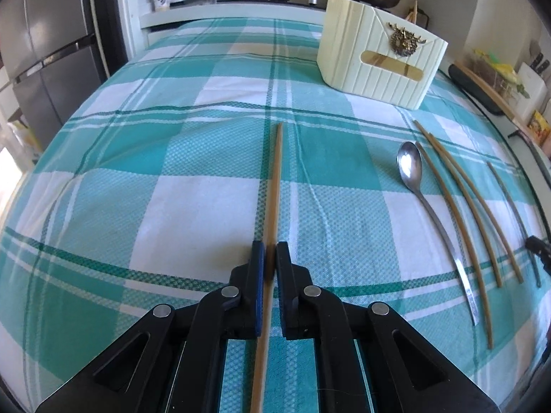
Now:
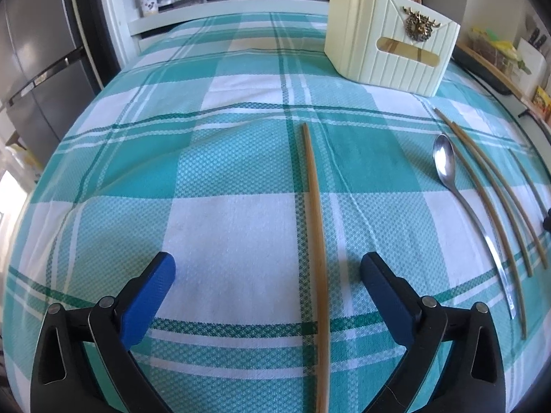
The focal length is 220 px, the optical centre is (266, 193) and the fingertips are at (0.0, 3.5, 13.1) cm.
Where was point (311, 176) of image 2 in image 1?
[276, 167]
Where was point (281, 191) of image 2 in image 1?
[249, 176]
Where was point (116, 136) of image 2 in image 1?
[118, 121]
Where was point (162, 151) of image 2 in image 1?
[156, 137]
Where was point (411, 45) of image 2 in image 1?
[396, 59]
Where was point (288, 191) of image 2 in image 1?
[255, 177]
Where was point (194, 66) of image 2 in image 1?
[194, 65]
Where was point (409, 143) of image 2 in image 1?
[378, 148]
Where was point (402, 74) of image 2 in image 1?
[385, 86]
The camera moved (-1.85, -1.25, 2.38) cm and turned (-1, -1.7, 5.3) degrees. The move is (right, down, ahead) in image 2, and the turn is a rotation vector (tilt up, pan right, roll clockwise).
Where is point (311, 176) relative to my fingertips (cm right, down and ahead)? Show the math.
Same point in image 1: (276, 167)
Lens distortion: small
With the camera's turn undone = (276, 167) rotated by (1, 1.7, -5.3) degrees = (280, 162)
Disparity in x = 280 - 311 = -31 px
Pixels from centre = 280 - 266 = 14 px
Depth = (focal length * move right - pixels from centre * move ahead) / disparity = (220 * (-1.85) - 14 * 2.38) / (-31) = (-407 - 33.32) / (-31) = -440.32 / (-31) = 14.2 cm
Right of the camera = (x - centre x) * depth / focal length = (311 - 266) * 14.2 / 220 = 2.9 cm
Down from the camera = (y - centre y) * depth / focal length = (176 - 193) * 14.2 / 220 = -1.1 cm
Offset = (right, down, depth) - fingertips = (2.9, -1.1, 14.2) - (0.0, 3.5, 13.1) = (2.9, -4.6, 1.1) cm
Between the fingers? no
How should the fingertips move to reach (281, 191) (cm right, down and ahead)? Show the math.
Same point in image 1: (249, 176)
Lens distortion: small
With the camera's turn undone = (249, 176) rotated by (1, 1.7, -5.3) degrees = (254, 174)
Disparity in x = 254 - 281 = -27 px
Pixels from centre = 254 - 266 = -12 px
Depth = (focal length * move right - pixels from centre * move ahead) / disparity = (220 * (-1.85) - (-12) * 2.38) / (-27) = (-407 - (-28.56)) / (-27) = -378.44 / (-27) = 14.0 cm
Right of the camera = (x - centre x) * depth / focal length = (281 - 266) * 14.0 / 220 = 1.0 cm
Down from the camera = (y - centre y) * depth / focal length = (191 - 193) * 14.0 / 220 = -0.1 cm
Offset = (right, down, depth) - fingertips = (1.0, -0.1, 14.0) - (0.0, 3.5, 13.1) = (1.0, -3.6, 0.9) cm
Between the fingers? no
